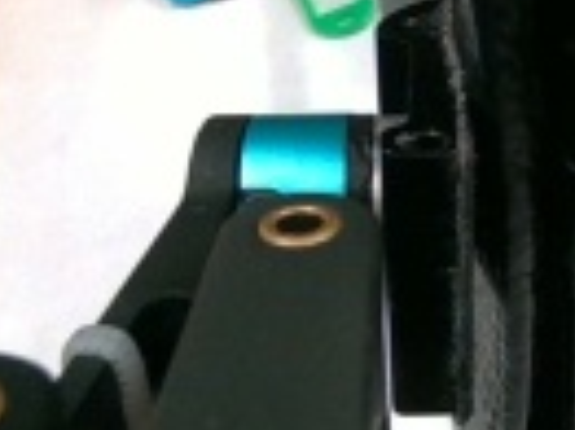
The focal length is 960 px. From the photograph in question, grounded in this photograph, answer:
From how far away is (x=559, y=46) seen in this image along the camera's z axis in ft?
0.256

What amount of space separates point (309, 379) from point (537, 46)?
3.6 centimetres

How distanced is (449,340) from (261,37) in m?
0.230

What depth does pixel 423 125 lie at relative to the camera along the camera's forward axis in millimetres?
84

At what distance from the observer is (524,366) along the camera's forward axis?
9.2cm

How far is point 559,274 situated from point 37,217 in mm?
197

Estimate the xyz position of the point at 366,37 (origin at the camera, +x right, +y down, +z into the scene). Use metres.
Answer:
(0.025, -0.055, 0.293)

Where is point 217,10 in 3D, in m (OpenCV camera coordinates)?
(-0.022, -0.068, 0.322)

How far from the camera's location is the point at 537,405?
0.100m

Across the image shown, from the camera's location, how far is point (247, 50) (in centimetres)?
30.1

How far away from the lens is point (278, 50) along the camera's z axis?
11.74 inches

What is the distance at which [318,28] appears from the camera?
0.300 m

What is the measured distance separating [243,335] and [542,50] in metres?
0.036

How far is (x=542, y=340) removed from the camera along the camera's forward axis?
9.4 cm

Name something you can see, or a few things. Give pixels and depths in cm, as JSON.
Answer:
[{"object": "wallet", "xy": [542, 19], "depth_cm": 7.8}]
